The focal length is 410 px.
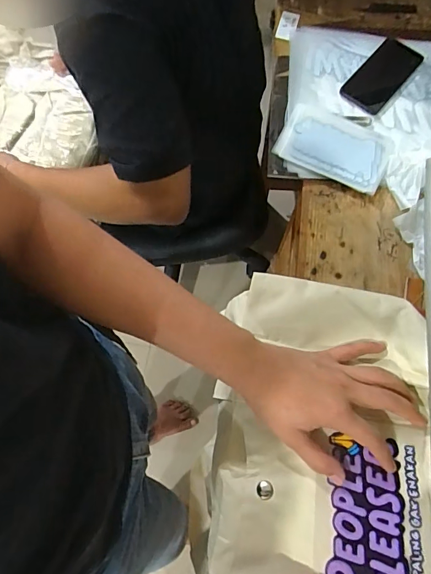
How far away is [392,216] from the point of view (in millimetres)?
611

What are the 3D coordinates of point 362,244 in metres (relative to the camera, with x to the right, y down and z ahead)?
(0.219, -0.065, 0.606)

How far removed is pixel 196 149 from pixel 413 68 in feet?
1.362

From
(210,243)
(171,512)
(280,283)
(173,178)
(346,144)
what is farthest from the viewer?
(210,243)

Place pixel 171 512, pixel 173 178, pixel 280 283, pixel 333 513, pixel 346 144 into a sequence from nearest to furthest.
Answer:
pixel 333 513, pixel 280 283, pixel 173 178, pixel 346 144, pixel 171 512

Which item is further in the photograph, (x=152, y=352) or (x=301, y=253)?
(x=152, y=352)

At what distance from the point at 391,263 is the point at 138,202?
37.7cm

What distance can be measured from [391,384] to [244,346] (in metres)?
0.136

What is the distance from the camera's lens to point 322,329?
1.356 ft

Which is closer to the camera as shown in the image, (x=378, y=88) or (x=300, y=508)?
(x=300, y=508)

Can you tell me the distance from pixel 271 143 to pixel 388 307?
1.195 feet

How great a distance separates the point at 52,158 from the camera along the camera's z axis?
746 millimetres

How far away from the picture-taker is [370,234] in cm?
61.0

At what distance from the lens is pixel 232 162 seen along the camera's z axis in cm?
87.3

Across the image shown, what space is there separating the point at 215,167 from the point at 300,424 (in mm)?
655

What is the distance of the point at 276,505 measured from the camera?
361mm

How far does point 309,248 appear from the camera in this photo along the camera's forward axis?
599mm

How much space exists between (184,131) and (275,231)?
28.43 inches

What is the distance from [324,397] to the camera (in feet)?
1.126

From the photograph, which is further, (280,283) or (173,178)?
(173,178)

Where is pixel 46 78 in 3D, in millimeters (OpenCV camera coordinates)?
(-354, -437, 849)

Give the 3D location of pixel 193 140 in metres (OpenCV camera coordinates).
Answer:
(-0.045, -0.294, 0.812)

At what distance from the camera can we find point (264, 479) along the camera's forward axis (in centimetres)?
37.4
